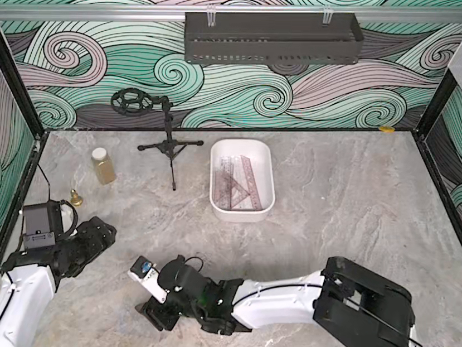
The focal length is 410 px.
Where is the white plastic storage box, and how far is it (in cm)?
(242, 174), 112.4 cm
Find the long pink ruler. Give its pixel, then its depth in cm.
(253, 188), 108.6 cm
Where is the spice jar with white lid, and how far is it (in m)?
(106, 172), 1.085 m
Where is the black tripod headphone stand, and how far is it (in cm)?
(135, 101), 94.3 cm
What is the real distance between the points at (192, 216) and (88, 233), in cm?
32.2
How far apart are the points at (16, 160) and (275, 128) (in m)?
0.77
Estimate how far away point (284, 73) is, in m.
1.15
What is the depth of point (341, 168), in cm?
114.8
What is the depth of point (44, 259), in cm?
60.0
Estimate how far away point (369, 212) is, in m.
1.05
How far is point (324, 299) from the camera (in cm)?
50.6
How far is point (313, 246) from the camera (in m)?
0.99
